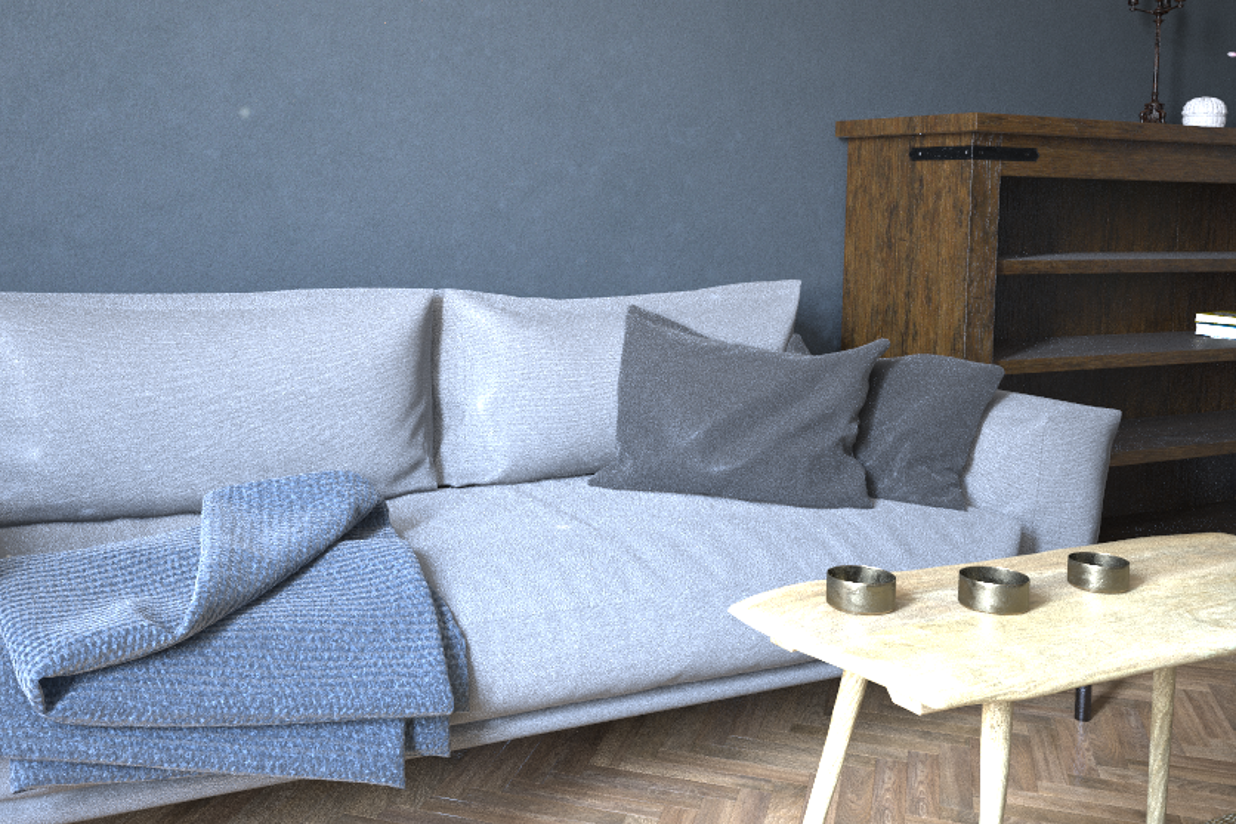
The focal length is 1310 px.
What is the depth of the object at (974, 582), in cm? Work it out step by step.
Edge pixels: (826, 596), (1129, 578)
Actual size ≈ 32.6 cm
Size in pixels = √((1129 - 826)² + (596 - 578)²) = 304 px
Depth = focal length × actual size / size in pixels = 1310 × 32.6 / 304 = 140.5 cm
